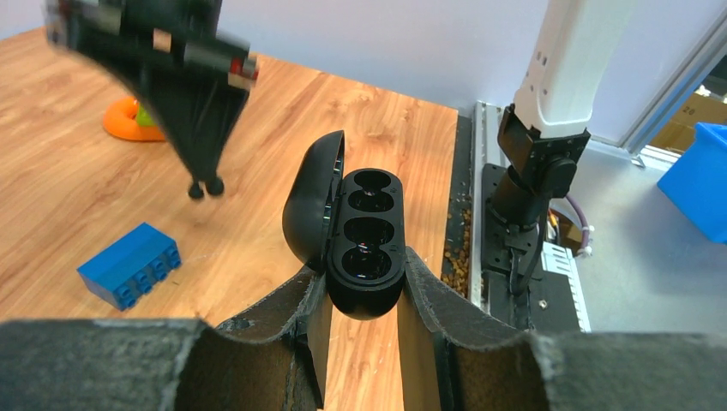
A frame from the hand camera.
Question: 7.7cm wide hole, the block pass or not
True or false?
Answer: true

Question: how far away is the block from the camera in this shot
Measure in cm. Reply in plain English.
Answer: About 29.7cm from the camera.

